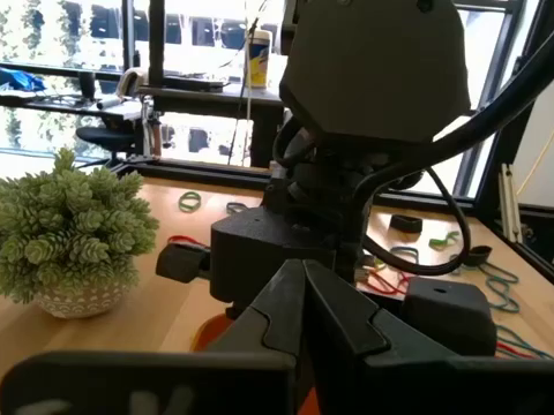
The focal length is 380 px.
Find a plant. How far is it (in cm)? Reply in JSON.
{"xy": [70, 228], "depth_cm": 29.8}
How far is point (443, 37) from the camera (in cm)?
13.4
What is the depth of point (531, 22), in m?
0.613
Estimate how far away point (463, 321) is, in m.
0.163
